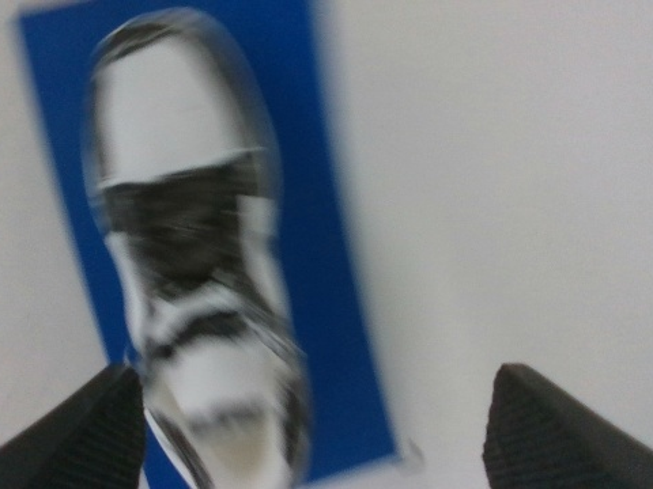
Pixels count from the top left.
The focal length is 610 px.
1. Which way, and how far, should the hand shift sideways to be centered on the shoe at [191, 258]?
From here, 3.4 cm to the left.
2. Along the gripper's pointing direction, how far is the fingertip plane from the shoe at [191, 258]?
Around 6.4 cm to go.
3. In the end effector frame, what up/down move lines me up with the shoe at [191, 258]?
Target offset 0.5 cm up.
